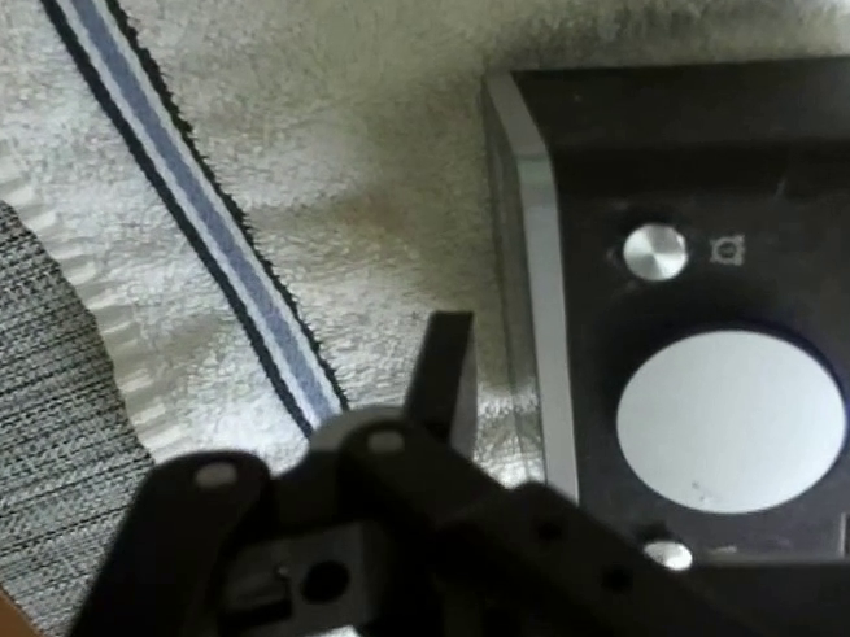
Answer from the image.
[request] Find the depth of the speaker at (726, 192).
[reply] 155 mm
[request] Could you tell me whether the white disc at (732, 426) would fit into a gap 100 mm wide? (Y/N)
[reply] Y
[request] Please give distance of the speaker at (726, 192) from the white disc at (732, 426).
[reply] 45 mm
[request] Depth to the white disc at (732, 426), please.
[reply] 172 mm
